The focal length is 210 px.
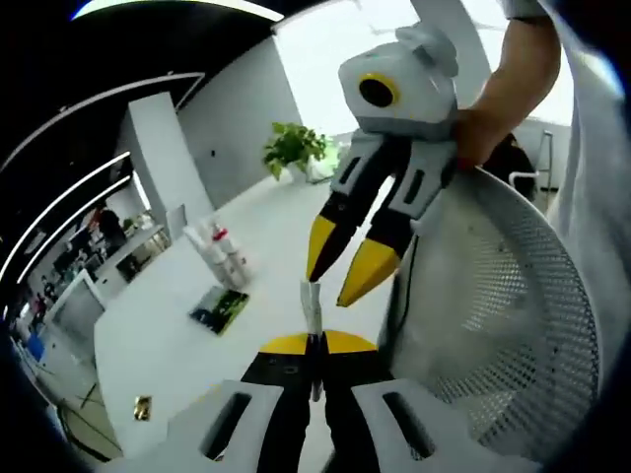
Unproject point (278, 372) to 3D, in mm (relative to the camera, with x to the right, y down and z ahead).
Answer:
(-15, 51, 65)

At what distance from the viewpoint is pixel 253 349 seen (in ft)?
0.980

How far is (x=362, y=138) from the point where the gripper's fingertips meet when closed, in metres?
0.136

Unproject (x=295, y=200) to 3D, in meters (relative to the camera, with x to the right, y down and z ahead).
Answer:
(-0.102, -0.153, 0.880)

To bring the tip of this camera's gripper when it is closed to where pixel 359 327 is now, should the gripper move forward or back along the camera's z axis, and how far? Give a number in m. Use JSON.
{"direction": "forward", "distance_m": 0.161}

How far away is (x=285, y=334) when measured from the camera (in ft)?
1.021

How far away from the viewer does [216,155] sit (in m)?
2.986

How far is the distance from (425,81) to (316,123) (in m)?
2.561

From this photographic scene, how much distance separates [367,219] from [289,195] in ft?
1.725

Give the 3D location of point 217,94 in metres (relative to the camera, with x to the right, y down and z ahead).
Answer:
(-1.560, -2.182, 2.377)

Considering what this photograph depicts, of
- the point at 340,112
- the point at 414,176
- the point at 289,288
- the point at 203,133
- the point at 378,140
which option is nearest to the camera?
the point at 414,176

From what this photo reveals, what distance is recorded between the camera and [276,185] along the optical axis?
1.257 meters

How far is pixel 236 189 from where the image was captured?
3.229 metres

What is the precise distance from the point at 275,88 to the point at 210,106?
4.117ft

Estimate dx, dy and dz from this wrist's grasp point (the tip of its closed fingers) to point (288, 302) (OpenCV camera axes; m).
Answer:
(-0.055, 0.072, 0.252)

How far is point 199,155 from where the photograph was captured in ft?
10.162

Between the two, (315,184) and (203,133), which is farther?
(203,133)

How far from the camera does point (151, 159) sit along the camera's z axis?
76.16 inches

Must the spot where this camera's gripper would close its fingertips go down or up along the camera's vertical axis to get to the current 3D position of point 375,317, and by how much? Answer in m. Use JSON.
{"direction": "down", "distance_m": 0.072}

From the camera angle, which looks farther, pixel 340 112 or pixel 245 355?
pixel 340 112

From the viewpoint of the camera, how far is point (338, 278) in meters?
0.392

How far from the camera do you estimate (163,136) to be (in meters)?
2.023

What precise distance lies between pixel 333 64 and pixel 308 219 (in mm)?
2216

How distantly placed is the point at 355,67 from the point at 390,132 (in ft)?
0.184

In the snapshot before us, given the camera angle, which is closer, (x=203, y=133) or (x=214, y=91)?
(x=214, y=91)

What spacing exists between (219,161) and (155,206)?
1.298m

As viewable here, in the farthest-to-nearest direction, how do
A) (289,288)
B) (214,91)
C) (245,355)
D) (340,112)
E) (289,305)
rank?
(214,91)
(340,112)
(289,288)
(289,305)
(245,355)
